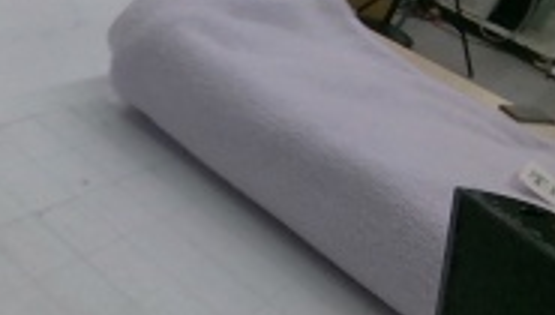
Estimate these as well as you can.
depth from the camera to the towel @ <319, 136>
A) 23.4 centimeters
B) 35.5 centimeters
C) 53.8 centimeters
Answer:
A) 23.4 centimeters
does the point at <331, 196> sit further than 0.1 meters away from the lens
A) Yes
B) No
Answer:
A) Yes
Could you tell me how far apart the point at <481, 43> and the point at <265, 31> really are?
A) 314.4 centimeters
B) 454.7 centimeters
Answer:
A) 314.4 centimeters
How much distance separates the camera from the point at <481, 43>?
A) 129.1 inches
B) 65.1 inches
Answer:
A) 129.1 inches
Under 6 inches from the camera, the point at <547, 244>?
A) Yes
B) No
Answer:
A) Yes
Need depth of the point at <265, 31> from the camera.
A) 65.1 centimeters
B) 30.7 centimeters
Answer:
B) 30.7 centimeters
